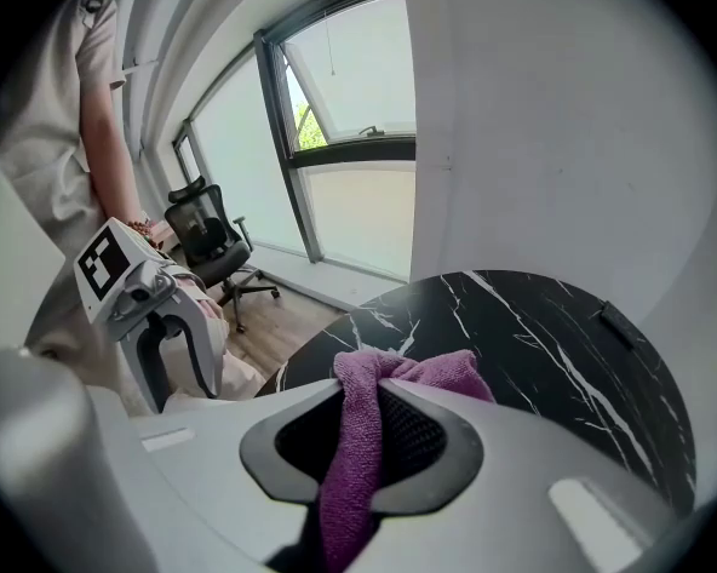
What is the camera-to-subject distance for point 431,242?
610 mm

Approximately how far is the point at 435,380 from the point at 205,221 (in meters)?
1.895

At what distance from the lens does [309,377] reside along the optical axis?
0.213m

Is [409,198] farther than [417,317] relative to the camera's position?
Yes

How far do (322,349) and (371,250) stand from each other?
1092mm

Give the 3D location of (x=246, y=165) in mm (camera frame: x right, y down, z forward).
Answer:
(-1029, -1111, 1357)

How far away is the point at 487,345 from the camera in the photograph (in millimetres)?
206

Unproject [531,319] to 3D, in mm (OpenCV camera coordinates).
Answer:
(270, 50, 218)

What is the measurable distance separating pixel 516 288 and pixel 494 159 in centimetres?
35.2

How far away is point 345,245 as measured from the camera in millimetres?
1378

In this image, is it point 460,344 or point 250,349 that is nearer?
point 460,344

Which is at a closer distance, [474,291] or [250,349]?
[474,291]

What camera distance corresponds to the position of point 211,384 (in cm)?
13.4

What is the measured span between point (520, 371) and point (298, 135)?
150.5cm

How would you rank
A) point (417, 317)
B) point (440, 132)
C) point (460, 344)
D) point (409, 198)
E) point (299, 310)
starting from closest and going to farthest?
point (460, 344) < point (417, 317) < point (440, 132) < point (409, 198) < point (299, 310)

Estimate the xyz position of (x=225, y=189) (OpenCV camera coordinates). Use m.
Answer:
(-1.595, -1.167, 1.785)

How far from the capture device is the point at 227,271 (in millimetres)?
1100

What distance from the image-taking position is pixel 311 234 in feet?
4.672

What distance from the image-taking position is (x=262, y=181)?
138.4 cm

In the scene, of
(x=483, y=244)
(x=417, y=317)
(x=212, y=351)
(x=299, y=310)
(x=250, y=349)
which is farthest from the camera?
(x=299, y=310)

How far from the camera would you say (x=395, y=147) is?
71.6 cm

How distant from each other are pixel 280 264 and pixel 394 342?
165.5cm

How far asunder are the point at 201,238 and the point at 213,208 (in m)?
0.271
